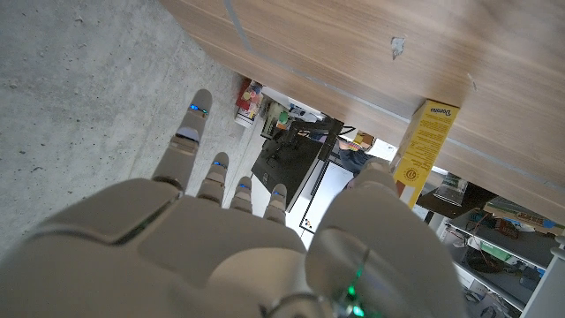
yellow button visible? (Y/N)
N.

Find any package. Give the pixel, then the depth in mm.
column 425, row 147, 309 mm

